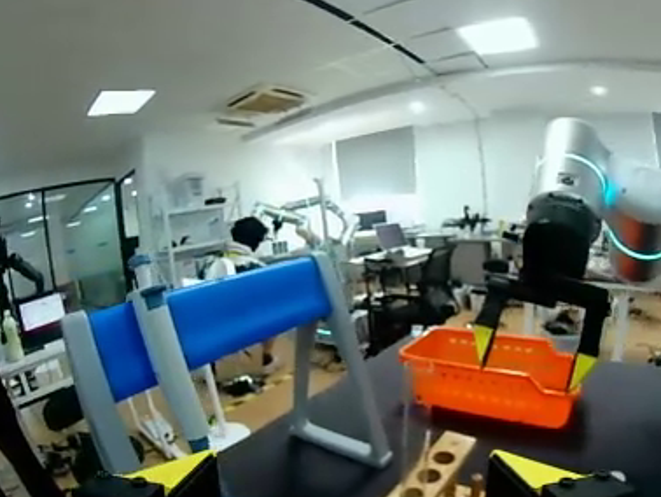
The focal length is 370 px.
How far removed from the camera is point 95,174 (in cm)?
492.7

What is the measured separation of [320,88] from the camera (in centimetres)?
397.7

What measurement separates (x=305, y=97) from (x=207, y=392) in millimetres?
3404

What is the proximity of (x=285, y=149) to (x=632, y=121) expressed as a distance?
5.269 meters

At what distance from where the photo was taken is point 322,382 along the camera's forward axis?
235.9 cm

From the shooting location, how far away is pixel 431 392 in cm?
54.4

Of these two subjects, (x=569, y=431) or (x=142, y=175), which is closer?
(x=569, y=431)

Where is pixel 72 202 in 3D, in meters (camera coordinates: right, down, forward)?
(-3.915, -0.912, 4.680)

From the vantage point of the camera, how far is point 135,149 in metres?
4.533

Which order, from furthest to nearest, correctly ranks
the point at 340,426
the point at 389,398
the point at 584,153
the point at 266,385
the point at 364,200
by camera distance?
the point at 364,200, the point at 266,385, the point at 389,398, the point at 340,426, the point at 584,153

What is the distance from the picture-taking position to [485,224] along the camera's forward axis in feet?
14.339

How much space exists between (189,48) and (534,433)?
3183mm

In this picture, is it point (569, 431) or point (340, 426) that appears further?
point (340, 426)

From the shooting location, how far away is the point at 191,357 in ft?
0.933

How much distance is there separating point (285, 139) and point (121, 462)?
5936mm

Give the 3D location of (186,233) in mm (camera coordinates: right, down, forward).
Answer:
(-1884, -250, 4638)

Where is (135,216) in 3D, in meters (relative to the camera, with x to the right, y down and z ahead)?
(-2.960, -0.609, 5.133)

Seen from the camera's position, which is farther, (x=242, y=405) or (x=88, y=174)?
(x=88, y=174)

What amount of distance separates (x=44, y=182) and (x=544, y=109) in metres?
7.101

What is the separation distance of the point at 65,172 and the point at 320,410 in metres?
5.860

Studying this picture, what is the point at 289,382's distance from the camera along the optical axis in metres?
2.426

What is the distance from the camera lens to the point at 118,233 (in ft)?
17.218

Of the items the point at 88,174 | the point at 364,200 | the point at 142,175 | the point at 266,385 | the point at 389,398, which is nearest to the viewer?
the point at 389,398
